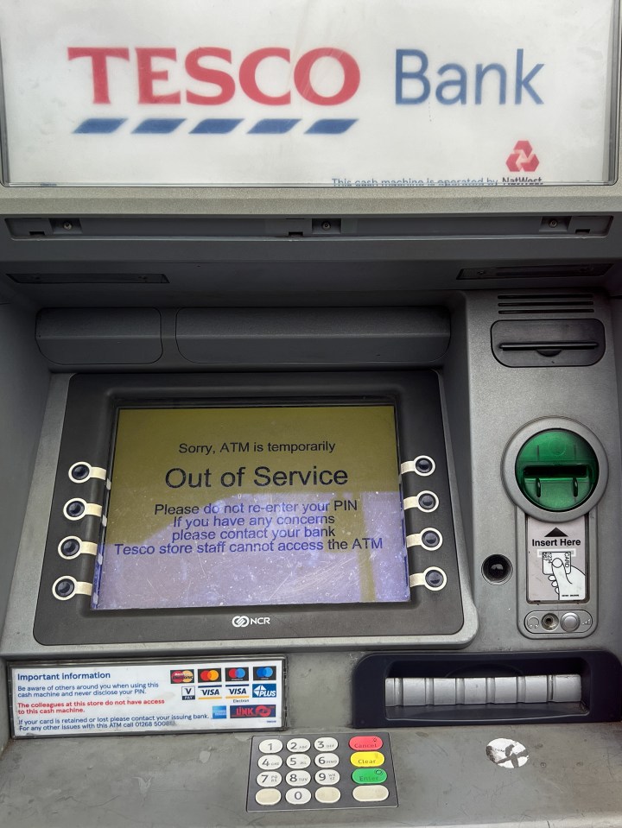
i need the depth for the atm screen
about 80.9 centimetres
Among the red tesco lettering and the screen bezel seen at (279, 619), which one is larger lengthwise?
the screen bezel
Work out how long the atm screen is.
about 27.0 centimetres
How far off is the red tesco lettering from whoever took this picture?
about 66.8 centimetres
